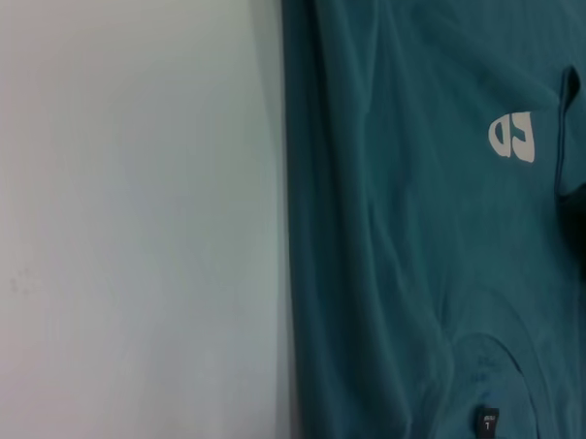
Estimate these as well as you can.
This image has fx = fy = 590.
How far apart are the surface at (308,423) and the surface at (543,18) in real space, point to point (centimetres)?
36.3 cm
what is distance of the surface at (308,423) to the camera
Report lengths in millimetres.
197 mm
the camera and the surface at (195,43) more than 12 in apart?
No
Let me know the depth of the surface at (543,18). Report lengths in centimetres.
43.4 cm
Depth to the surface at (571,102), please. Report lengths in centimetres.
44.2 cm
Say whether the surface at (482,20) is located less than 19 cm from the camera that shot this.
No
